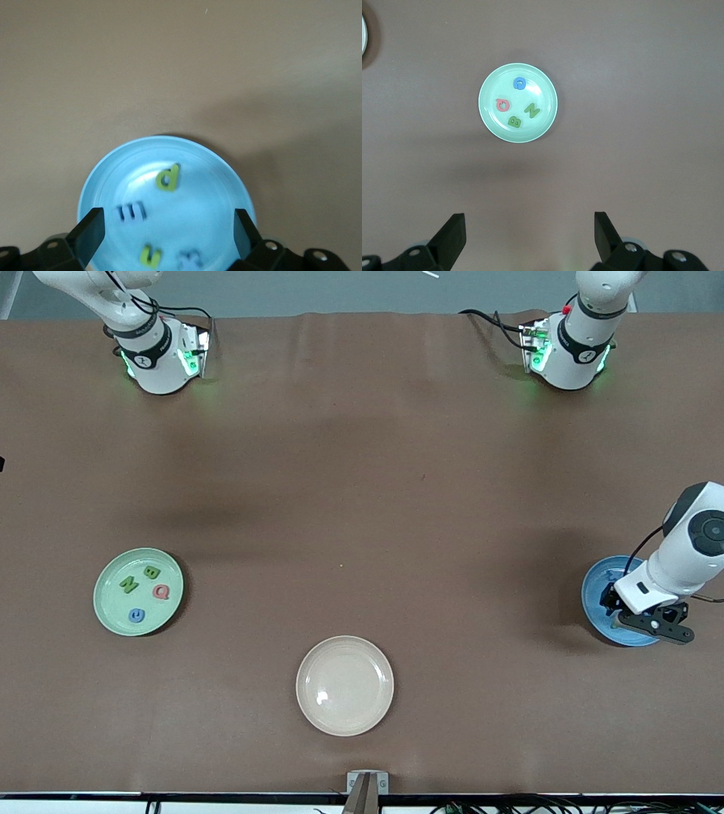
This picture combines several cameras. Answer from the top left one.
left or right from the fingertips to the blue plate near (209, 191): Right
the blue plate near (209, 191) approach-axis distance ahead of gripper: 8.7 centimetres
